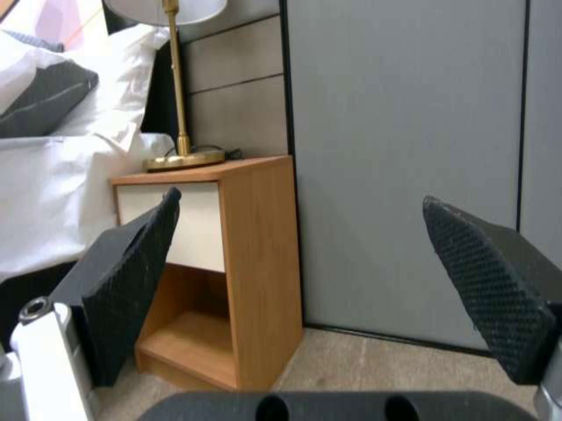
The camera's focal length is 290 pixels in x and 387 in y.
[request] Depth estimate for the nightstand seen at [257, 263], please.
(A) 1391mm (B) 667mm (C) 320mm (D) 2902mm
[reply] B
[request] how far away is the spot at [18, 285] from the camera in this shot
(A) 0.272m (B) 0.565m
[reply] B
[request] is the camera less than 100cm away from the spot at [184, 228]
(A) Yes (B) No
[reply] A
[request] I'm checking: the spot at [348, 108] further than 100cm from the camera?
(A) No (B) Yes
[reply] A
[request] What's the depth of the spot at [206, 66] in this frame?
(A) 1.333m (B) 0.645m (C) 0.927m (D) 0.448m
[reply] C
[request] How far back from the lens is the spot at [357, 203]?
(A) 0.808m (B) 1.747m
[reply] A
